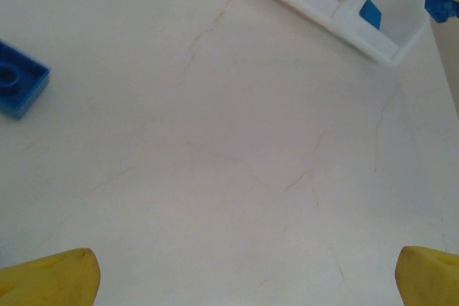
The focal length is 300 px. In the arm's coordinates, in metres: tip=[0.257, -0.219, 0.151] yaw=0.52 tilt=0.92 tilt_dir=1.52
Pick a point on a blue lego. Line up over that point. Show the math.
Blue lego: pixel (23, 77)
Where the gripper would land: (131, 252)
Gap right in the picture ≈ -0.075 m
Gap up in the picture ≈ 0.100 m
Picture right, in the arm's axes = (cos(yaw), sin(yaw)) = (cos(0.52), sin(0.52)) = (0.868, 0.497)
Picture up, in the arm's axes = (-sin(yaw), cos(yaw)) = (-0.497, 0.868)
Move = gap right * picture right + gap up * picture up = -0.075 * (0.868, 0.497) + 0.100 * (-0.497, 0.868) = (-0.115, 0.050) m
Target = tip + move = (0.257, -0.219) + (-0.115, 0.050) = (0.142, -0.169) m
Distance to move = sqrt((-0.115)^2 + 0.050^2) = 0.125 m
Lined up before the move (within 0.02 m)? 0.125 >= 0.02, so no
